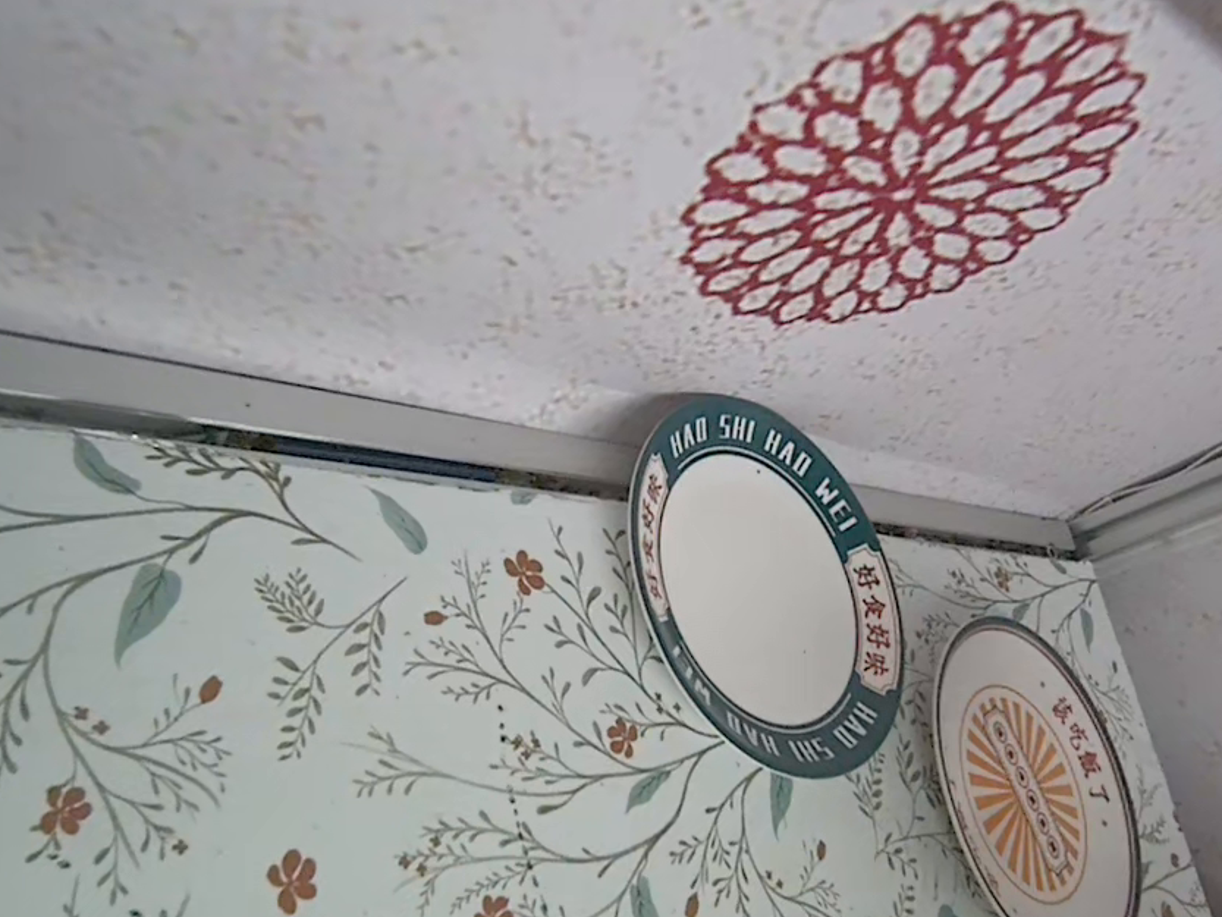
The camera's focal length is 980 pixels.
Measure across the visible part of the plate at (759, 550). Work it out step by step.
Actual span: about 18.2 cm
Opposite edges: (674, 411), (858, 764)
Span in the image = sqrt((858 - 674)^2 + (764 - 411)^2) = 398 px
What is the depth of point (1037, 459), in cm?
66.1
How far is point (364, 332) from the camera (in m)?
0.396
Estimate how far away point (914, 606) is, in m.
0.569
